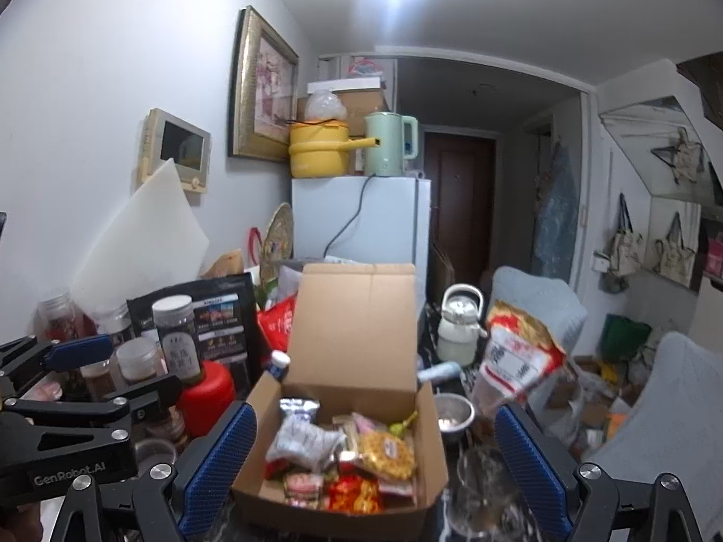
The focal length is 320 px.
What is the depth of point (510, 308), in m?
0.494
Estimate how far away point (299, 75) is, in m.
1.112
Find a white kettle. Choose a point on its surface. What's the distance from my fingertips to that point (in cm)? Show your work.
Where the fingertips would meet: pixel (378, 400), depth ≈ 12.9 cm
White kettle: pixel (458, 334), depth ≈ 71.4 cm
Ahead = object depth − fingertip depth = 71.4 − 12.9 = 58.5 cm
Right of the fingertips ≈ 18.8 cm
Down from the fingertips ≈ 1.3 cm
Straight-line distance = √(ahead² + right² + down²) = √(58.5² + 18.8² + 1.3²) = 61.5 cm
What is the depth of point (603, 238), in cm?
163.2
